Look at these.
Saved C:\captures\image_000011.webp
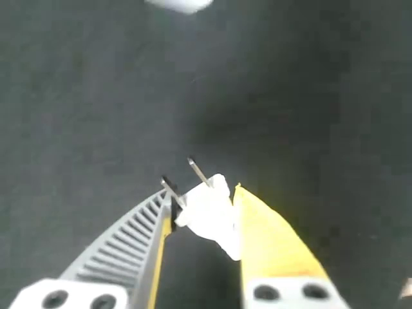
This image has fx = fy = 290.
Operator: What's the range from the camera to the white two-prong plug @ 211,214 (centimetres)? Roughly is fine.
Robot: Estimated at 12 cm.
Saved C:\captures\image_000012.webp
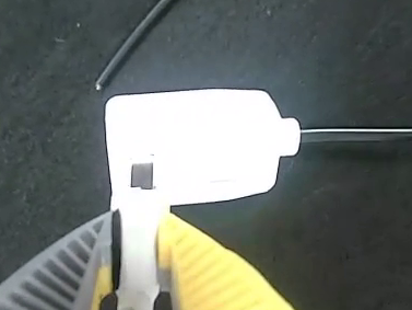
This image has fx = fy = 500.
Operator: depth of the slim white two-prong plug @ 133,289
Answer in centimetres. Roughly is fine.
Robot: About 13 cm.
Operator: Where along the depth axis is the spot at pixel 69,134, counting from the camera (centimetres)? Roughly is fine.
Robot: It's 15 cm away.
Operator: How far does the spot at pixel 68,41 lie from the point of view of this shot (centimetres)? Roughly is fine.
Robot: It's about 14 cm away.
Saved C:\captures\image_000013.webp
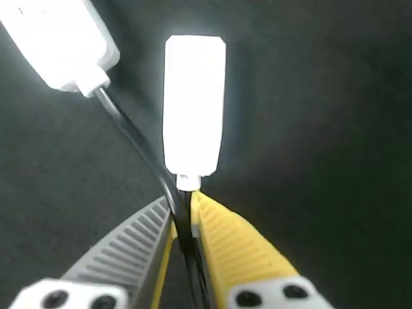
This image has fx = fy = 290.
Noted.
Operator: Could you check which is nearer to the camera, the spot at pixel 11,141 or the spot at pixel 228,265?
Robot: The spot at pixel 228,265 is nearer the lens.
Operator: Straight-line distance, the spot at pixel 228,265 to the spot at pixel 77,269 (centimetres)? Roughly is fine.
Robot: Just about 4 cm.
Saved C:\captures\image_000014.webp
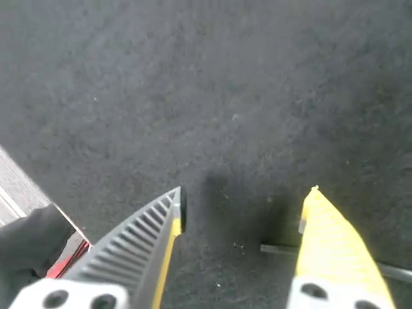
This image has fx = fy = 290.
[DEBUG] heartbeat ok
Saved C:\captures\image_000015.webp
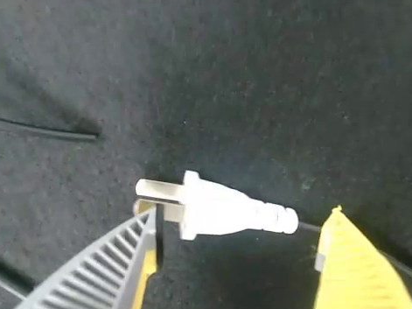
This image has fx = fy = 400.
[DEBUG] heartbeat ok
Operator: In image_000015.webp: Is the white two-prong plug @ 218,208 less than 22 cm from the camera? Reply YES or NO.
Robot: YES
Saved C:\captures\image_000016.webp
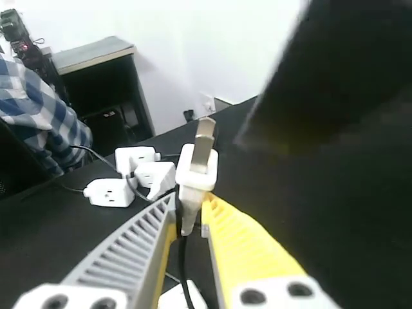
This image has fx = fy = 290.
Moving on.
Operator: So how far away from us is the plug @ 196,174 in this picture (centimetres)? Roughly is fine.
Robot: 11 cm from the camera.
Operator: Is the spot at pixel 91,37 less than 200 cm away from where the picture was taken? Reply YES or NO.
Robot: YES
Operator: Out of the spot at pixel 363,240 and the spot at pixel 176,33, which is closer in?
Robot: That's the spot at pixel 363,240.
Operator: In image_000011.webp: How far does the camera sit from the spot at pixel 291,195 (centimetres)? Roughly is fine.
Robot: 17 cm, roughly.
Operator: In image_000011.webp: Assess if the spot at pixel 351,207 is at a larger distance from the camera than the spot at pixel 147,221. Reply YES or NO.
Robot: YES
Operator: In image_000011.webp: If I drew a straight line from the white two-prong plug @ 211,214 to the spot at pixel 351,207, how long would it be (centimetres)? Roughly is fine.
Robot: My estimate is 10 cm.
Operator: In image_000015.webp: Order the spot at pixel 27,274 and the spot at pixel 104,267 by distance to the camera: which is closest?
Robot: The nearer one is the spot at pixel 104,267.
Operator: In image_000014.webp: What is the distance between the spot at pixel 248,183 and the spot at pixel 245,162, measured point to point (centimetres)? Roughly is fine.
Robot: That's roughly 1 cm.
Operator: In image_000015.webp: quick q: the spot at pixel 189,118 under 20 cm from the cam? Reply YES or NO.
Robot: YES
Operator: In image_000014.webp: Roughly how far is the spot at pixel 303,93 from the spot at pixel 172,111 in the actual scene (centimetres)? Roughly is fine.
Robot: Straight line: 6 cm.
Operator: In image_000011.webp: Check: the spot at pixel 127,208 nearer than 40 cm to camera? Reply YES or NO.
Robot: YES
